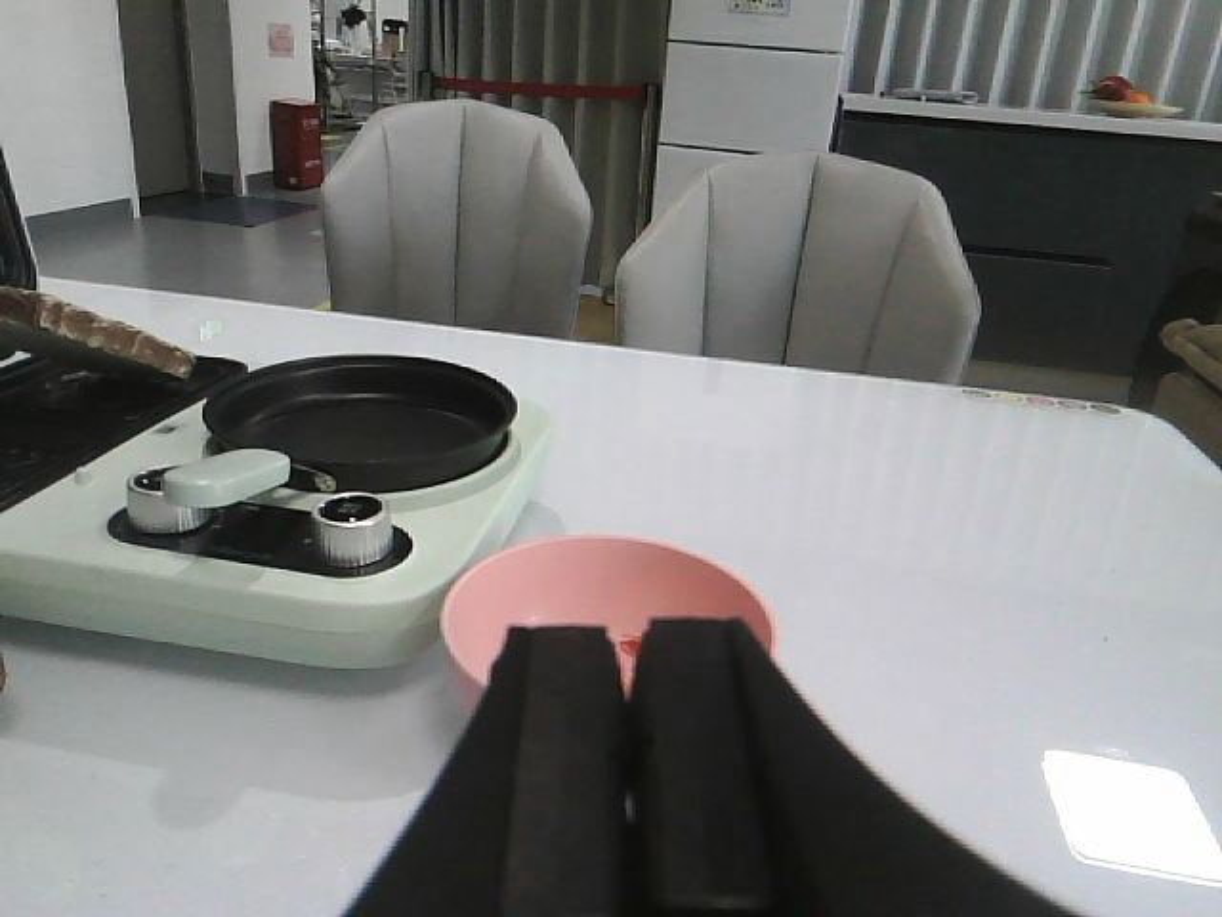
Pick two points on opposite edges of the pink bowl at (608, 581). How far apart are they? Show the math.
True size ≈ 13.1 cm
Edges: (441, 631), (752, 589)
Size in pixels = √((752 - 441)² + (631 - 589)²) = 314 px
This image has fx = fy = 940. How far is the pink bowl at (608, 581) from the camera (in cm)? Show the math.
Depth = focal length × true size / size in pixels = 940 × 13.1 / 314 = 39.2 cm
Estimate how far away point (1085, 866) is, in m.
0.35
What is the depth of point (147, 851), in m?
0.32
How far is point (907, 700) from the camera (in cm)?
42.8
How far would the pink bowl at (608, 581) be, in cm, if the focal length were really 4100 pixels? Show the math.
Depth = focal length × true size / size in pixels = 4100 × 13.1 / 314 = 171.1 cm
